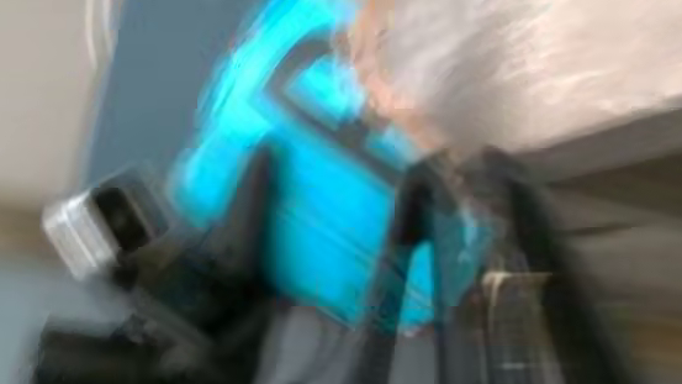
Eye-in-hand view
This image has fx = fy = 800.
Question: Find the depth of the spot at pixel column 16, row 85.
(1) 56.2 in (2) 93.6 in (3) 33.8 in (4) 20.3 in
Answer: 3

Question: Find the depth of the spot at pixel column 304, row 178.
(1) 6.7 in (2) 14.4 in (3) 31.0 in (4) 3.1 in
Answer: 2

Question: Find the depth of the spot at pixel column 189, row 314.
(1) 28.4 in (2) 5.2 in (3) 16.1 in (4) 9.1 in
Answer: 3

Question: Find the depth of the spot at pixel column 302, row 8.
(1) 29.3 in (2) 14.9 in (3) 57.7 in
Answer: 2

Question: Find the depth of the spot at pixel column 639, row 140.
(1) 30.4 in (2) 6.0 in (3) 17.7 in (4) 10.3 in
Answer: 4

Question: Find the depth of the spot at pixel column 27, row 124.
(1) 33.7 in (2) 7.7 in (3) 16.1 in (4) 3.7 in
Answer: 1

